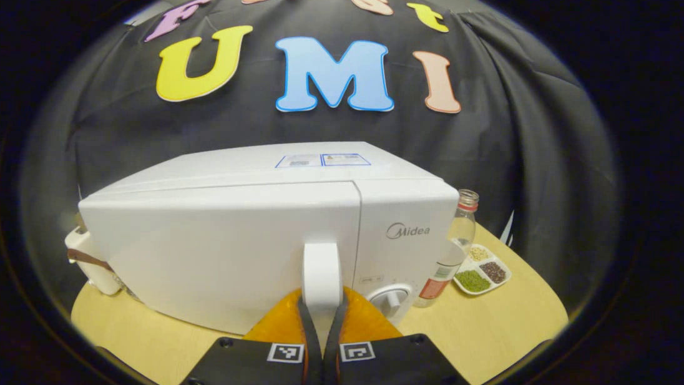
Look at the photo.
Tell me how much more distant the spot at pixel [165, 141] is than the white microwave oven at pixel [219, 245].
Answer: 30.9cm
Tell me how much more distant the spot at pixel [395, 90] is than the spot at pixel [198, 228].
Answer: 44.5cm
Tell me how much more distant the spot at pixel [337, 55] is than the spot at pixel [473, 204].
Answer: 28.3cm
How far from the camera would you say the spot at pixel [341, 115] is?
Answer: 55.1cm
